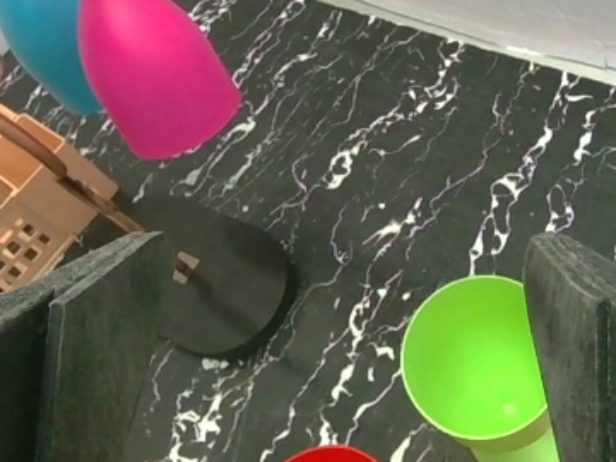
[INFO] the spot at pixel (432, 255) distance to camera: 55.7 cm
[INFO] the spot at pixel (447, 79) distance to camera: 63.7 cm
[INFO] the spot at pixel (433, 100) distance to camera: 63.2 cm
[INFO] the spot at pixel (358, 262) distance to camera: 58.0 cm
[INFO] the spot at pixel (604, 372) distance to camera: 10.0 cm
[INFO] the spot at pixel (101, 199) distance to camera: 52.3 cm
[INFO] the spot at pixel (211, 103) distance from viewpoint: 42.6 cm
